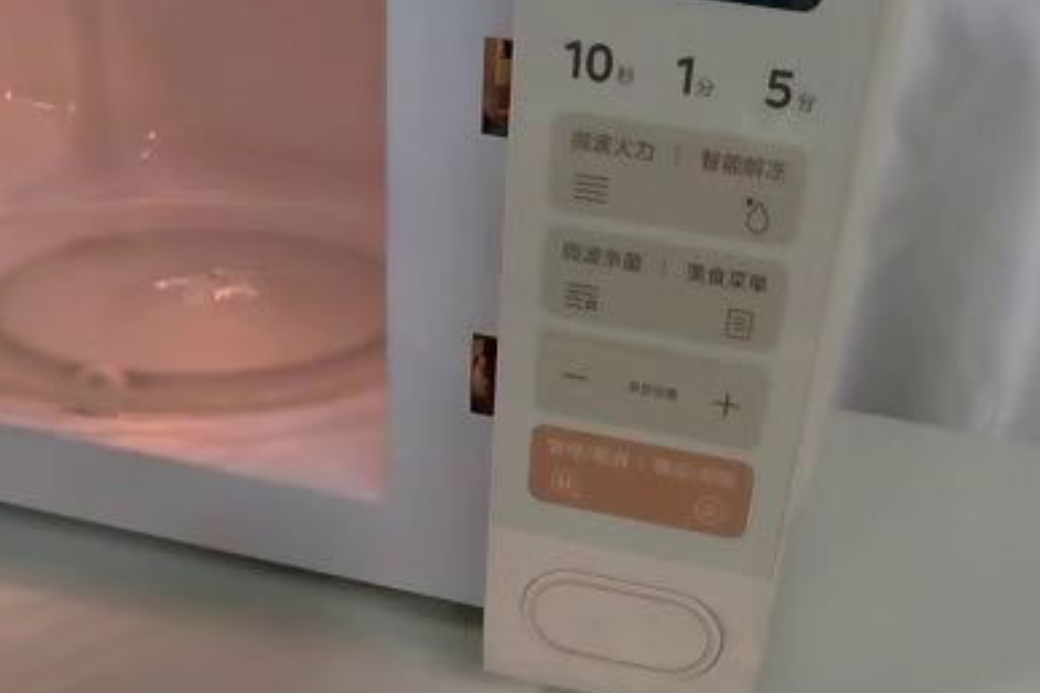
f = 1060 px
the depth at the orange key? Reply in plain English.

277 mm.

